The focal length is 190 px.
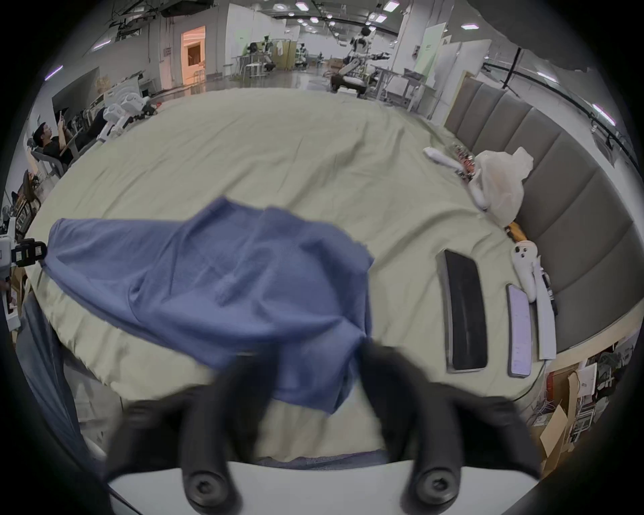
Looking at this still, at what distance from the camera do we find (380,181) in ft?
0.998

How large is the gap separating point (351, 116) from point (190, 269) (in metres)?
0.601

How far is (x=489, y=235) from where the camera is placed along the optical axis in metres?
0.303

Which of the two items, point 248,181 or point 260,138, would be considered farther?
point 260,138

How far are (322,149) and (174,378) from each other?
0.413 m

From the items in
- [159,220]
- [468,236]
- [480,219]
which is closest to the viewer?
[159,220]

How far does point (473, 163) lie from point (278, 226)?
2.314ft

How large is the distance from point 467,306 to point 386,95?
4472 millimetres

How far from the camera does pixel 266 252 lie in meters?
0.193

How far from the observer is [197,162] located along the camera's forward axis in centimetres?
27.2

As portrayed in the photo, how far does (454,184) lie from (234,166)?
47.8cm

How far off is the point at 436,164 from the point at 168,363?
24.75 inches

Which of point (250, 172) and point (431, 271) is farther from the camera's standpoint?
point (250, 172)

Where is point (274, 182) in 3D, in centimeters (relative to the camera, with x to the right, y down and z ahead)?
(-7.0, -11.1, 26.3)

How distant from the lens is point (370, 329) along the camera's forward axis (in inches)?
6.94

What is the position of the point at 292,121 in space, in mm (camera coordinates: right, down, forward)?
(-76, -348, 401)

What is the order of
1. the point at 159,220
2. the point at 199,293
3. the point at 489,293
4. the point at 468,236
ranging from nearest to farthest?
the point at 199,293 < the point at 159,220 < the point at 489,293 < the point at 468,236

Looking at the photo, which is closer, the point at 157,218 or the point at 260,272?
the point at 260,272

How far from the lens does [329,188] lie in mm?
272

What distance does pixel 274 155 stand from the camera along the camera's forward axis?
302 millimetres

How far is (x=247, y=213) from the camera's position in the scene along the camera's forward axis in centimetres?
22.3

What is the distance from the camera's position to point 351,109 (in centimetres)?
54.1

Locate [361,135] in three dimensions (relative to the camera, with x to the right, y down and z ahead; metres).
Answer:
(0.096, -0.301, 0.400)
